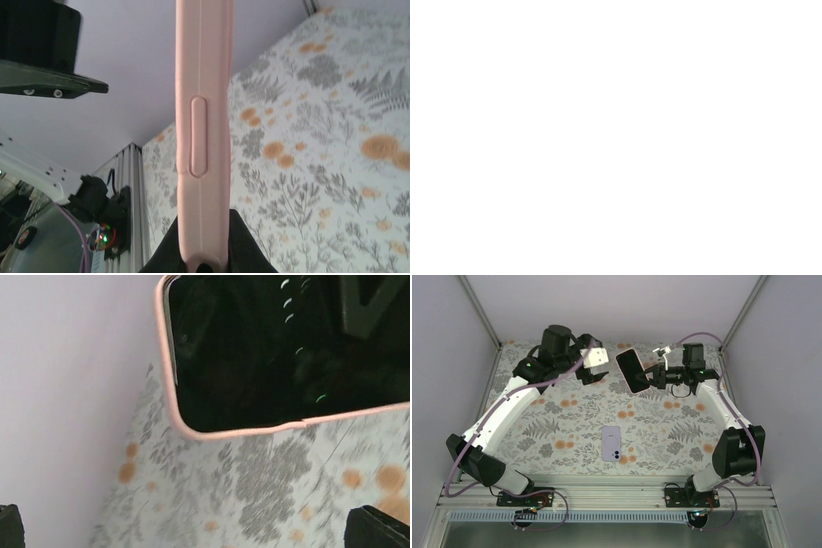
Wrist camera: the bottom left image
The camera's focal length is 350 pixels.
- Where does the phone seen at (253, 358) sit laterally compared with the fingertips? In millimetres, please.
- For the phone seen at (253, 358): 31 mm right.
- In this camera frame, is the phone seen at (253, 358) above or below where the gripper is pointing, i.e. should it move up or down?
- Camera frame says up.
